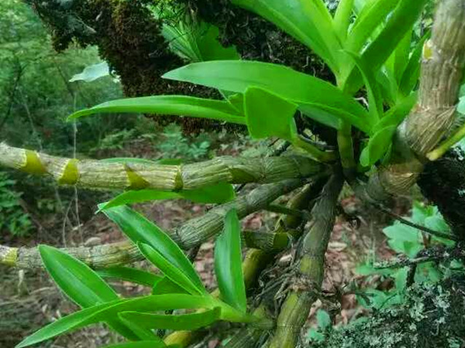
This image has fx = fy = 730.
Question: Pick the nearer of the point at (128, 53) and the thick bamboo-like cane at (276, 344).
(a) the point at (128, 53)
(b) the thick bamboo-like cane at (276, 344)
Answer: b

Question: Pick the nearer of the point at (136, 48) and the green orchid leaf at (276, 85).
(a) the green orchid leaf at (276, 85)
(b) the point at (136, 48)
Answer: a

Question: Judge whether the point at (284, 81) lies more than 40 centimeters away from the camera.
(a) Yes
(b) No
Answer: a

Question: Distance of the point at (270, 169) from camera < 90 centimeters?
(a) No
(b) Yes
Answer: b

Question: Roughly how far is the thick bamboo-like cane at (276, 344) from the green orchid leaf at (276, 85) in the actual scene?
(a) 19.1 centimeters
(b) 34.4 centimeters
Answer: a

